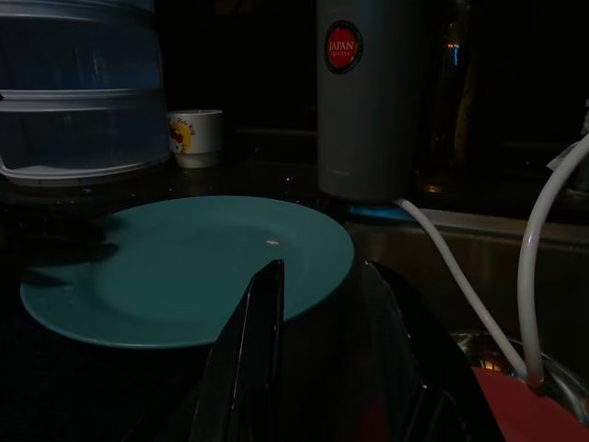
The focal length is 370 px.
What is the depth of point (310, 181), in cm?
48.7
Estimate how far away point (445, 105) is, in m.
0.414
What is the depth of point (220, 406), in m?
0.063
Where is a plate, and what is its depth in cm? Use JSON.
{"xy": [185, 268], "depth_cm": 25.6}
